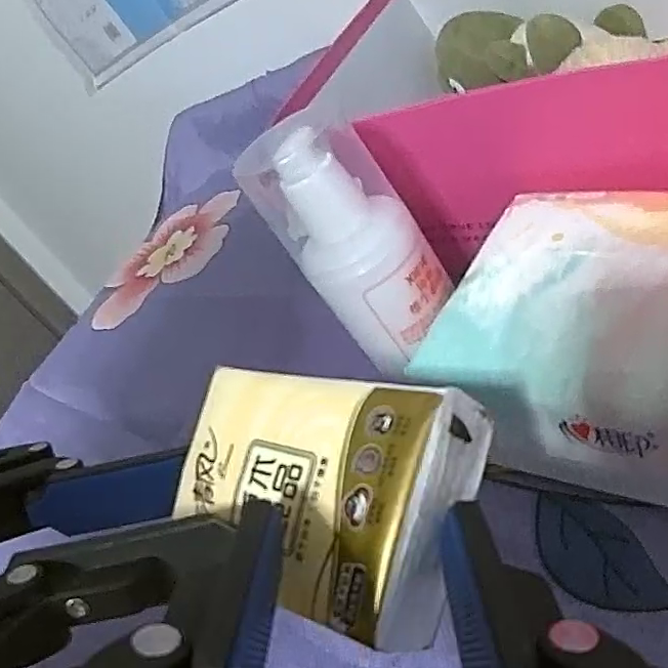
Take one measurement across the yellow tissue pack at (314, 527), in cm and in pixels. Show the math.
Actual size ≈ 5.0 cm
Edge pixels: (289, 610), (360, 381)
Size in the image = √((360 - 289)² + (610 - 381)²) = 240 px
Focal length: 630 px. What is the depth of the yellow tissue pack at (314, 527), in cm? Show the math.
Depth = focal length × actual size / size in the image = 630 × 5.0 / 240 = 13.1 cm
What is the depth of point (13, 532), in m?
0.168
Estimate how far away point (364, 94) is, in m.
0.330
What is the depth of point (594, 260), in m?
0.166
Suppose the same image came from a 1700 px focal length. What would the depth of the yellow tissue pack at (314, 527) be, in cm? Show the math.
Depth = focal length × actual size / size in the image = 1700 × 5.0 / 240 = 35.4 cm
